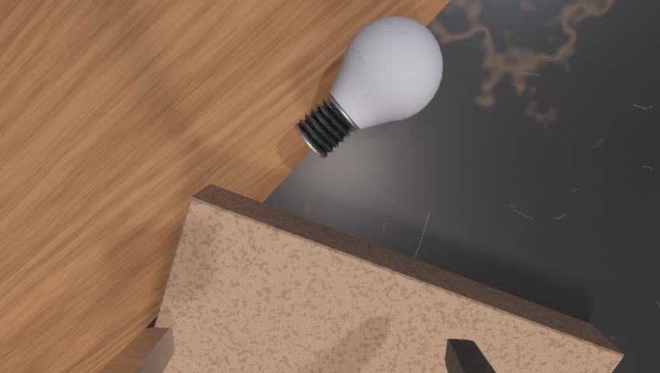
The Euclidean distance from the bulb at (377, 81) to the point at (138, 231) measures 5 inches.
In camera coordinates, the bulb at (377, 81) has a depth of 4 inches.
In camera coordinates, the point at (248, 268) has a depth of 5 inches.
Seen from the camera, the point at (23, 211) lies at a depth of 6 inches.
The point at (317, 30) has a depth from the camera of 5 inches.
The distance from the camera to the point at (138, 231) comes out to 6 inches.
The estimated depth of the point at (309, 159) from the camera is 6 inches.
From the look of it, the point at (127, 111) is 6 inches from the camera.
